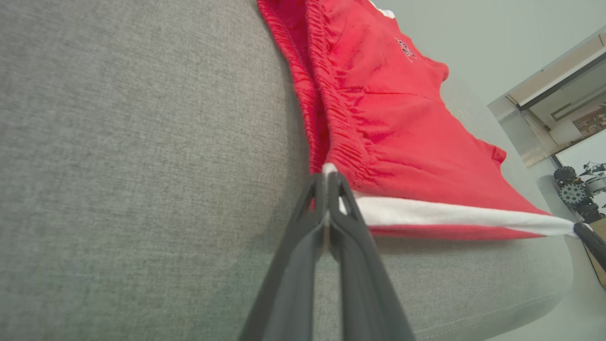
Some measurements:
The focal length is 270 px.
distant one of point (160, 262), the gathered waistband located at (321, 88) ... The gathered waistband located at (321, 88)
